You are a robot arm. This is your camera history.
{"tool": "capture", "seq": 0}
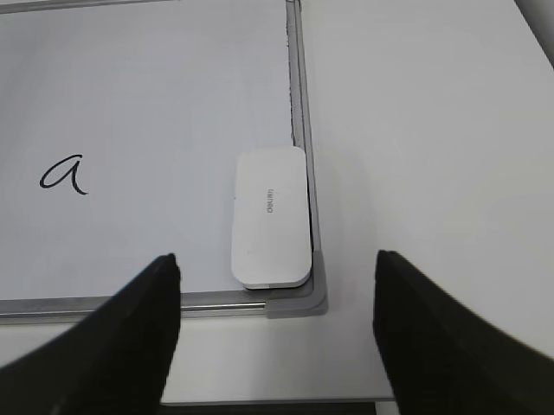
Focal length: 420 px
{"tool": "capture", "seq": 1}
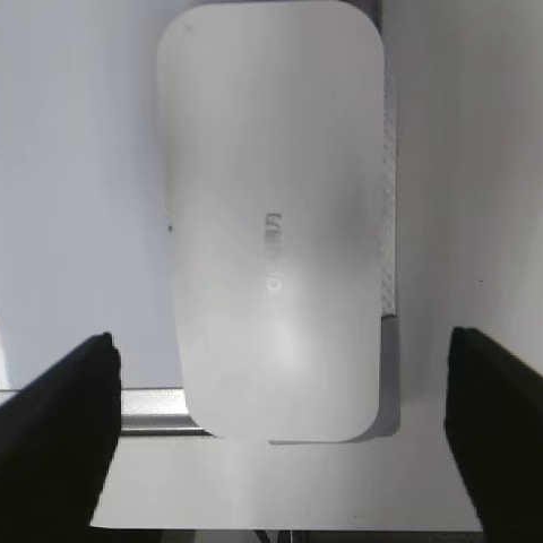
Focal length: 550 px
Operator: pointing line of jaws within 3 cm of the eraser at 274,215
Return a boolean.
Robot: True
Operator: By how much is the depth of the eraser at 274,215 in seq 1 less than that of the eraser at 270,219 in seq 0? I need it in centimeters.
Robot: 19
